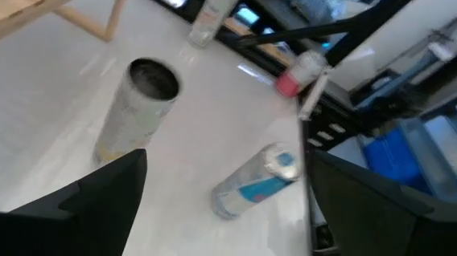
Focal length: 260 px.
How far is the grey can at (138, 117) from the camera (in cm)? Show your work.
Real span ≈ 5.2 cm
Edges: (111, 104), (157, 127)
Span in pixels = sqrt((157 - 111)^2 + (127 - 104)^2) = 51 px
Depth = focal length * real span / span in pixels = 260 * 5.2 / 51 = 26.5 cm
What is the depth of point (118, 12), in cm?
44.3
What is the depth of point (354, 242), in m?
0.078
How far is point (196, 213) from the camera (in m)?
0.359
